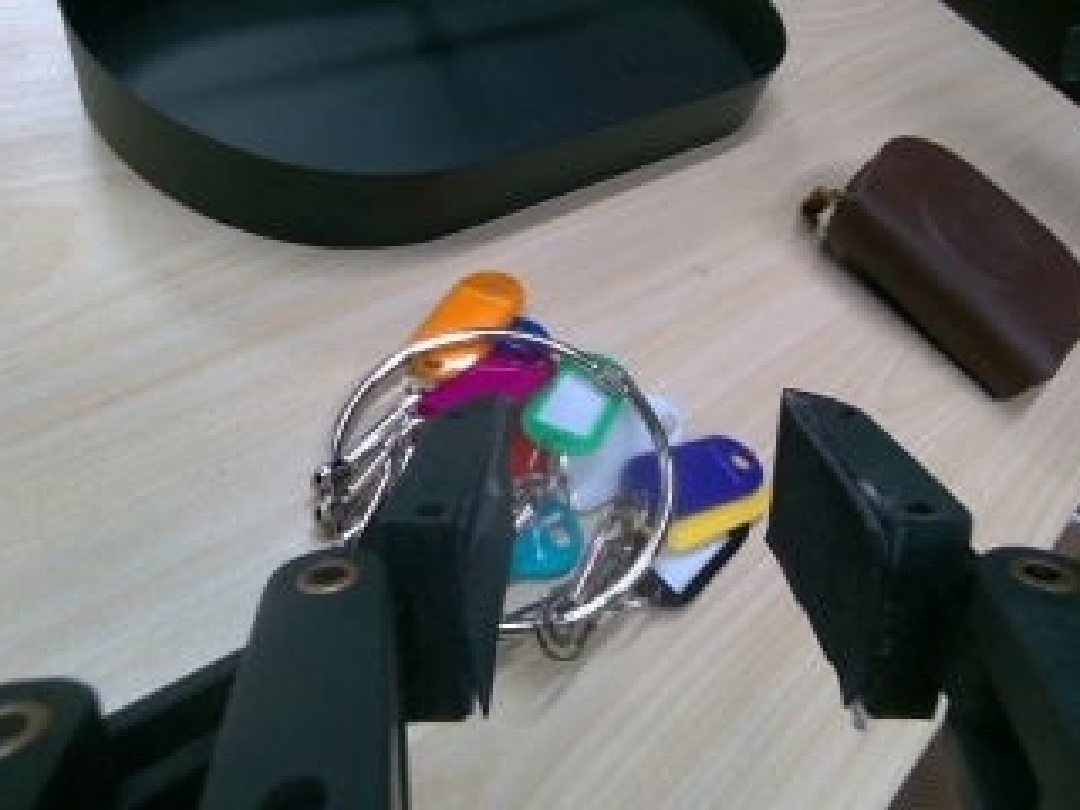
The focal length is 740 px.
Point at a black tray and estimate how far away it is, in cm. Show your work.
Location: (342, 123)
Opposite edges: (96, 123), (740, 123)
Size in pixels = 740 - 96 = 644 px
Real size ≈ 23.9 cm
Distance from the camera = focal length × real size / size in pixels = 740 × 23.9 / 644 = 27.5 cm
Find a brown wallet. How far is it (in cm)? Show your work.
Location: (977, 275)
Opposite edges: (864, 169), (1065, 354)
Size in pixels = √((1065 - 864)² + (354 - 169)²) = 273 px
Real size ≈ 10.0 cm
Distance from the camera = focal length × real size / size in pixels = 740 × 10.0 / 273 = 27.1 cm
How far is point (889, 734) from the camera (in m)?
0.190
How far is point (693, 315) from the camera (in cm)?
25.5
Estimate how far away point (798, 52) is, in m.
0.396
